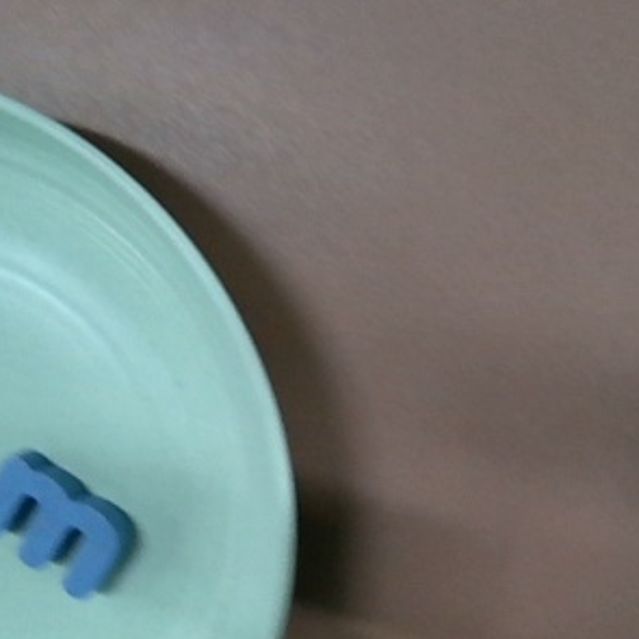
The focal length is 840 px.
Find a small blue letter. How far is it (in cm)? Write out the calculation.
Location: (55, 525)
Edges: (26, 565), (83, 483)
Size in the image = sqrt((83 - 26)^2 + (565 - 483)^2) = 100 px
Real size: about 2.5 cm
Distance = focal length * real size / size in the image = 840 * 2.5 / 100 = 21.0 cm
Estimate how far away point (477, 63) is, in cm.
18.8
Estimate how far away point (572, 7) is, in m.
0.184
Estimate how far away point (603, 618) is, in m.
0.210
